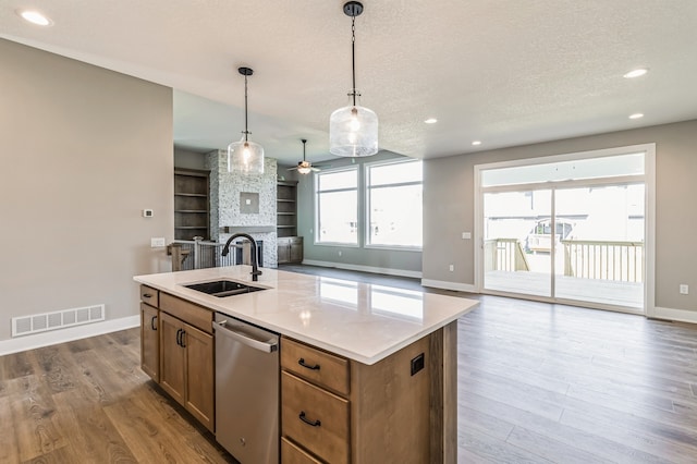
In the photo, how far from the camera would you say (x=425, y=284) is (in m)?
6.91

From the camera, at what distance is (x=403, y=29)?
2.32 metres

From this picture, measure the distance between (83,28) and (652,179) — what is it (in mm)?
6499

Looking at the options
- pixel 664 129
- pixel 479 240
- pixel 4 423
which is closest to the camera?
pixel 4 423

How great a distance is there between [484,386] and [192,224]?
25.8ft

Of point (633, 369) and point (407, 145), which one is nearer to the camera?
point (633, 369)

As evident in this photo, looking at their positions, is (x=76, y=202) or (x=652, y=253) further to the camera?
(x=652, y=253)

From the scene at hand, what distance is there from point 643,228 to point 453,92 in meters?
3.64

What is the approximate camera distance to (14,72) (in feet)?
10.8

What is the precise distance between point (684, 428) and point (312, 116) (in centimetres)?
437

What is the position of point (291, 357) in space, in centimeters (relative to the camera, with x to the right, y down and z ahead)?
(-25, 55, 143)

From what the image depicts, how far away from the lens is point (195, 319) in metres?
2.00

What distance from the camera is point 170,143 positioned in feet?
14.4

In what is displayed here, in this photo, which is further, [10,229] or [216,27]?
[10,229]

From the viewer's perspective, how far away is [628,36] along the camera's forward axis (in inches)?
92.7

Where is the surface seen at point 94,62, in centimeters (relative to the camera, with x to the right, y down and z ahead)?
(-235, -157, 304)

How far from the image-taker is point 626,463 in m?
1.82

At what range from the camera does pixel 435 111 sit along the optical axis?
3963mm

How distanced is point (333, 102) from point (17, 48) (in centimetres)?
323

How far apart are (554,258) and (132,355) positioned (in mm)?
5953

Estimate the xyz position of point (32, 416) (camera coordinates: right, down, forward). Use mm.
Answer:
(-2139, 1248, 2225)

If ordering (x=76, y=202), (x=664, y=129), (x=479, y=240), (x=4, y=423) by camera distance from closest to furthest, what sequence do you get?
(x=4, y=423)
(x=76, y=202)
(x=664, y=129)
(x=479, y=240)

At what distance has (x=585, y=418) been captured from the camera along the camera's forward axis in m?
2.23
